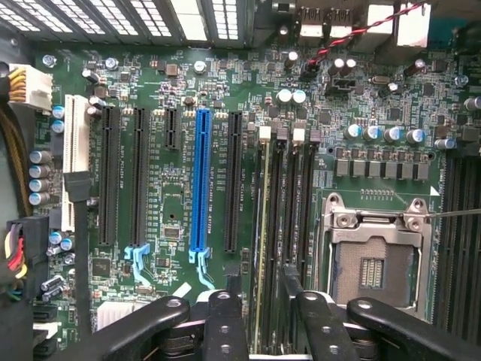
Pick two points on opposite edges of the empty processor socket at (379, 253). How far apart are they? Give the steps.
Physical span ≈ 7.3 cm
Endpoints: (321, 248), (429, 259)
Apparent span = √((429 - 321)² + (259 - 248)²) = 109 px
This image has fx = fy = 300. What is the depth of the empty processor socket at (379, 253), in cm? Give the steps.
Depth = focal length × physical span / apparent span = 300 × 7.3 / 109 = 20.1 cm
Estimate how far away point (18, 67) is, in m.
0.172
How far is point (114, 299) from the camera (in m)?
0.202
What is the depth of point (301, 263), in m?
0.196
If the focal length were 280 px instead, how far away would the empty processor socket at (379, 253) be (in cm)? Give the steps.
Depth = focal length × physical span / apparent span = 280 × 7.3 / 109 = 18.8 cm
